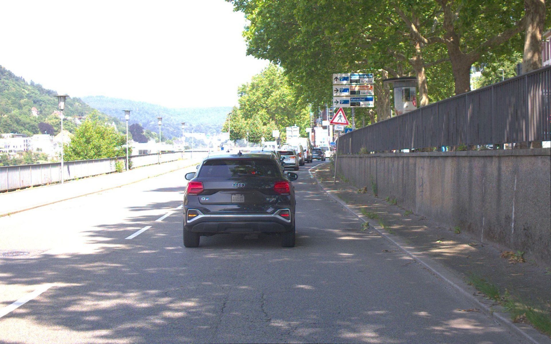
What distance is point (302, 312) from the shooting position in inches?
367

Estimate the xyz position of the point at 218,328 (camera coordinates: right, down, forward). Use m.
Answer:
(-0.47, 1.36, 8.40)

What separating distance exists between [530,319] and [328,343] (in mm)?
1724

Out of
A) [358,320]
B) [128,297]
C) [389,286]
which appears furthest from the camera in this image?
[389,286]

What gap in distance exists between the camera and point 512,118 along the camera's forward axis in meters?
14.4

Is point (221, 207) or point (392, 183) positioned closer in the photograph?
point (221, 207)

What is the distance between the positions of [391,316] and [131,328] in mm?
2430

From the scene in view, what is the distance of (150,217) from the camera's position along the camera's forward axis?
23.0 meters

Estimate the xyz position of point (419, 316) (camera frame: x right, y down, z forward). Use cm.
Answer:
(136, 137, 915)

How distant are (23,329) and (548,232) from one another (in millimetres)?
6481

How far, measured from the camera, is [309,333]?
8.31 meters

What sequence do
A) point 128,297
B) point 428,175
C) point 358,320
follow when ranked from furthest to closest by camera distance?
point 428,175 > point 128,297 > point 358,320

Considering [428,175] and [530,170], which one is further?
[428,175]

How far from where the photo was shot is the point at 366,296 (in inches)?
411

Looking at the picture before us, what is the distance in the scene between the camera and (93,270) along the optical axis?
495 inches

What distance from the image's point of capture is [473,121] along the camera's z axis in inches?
683

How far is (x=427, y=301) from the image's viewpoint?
1004 cm

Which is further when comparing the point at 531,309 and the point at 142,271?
the point at 142,271

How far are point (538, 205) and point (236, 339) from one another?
5.64 m

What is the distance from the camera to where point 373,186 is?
33.1 meters

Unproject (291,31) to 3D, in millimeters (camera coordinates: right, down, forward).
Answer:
(788, -6160, 44462)

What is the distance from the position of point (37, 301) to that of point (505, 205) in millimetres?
7025

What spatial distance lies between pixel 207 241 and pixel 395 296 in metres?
5.83
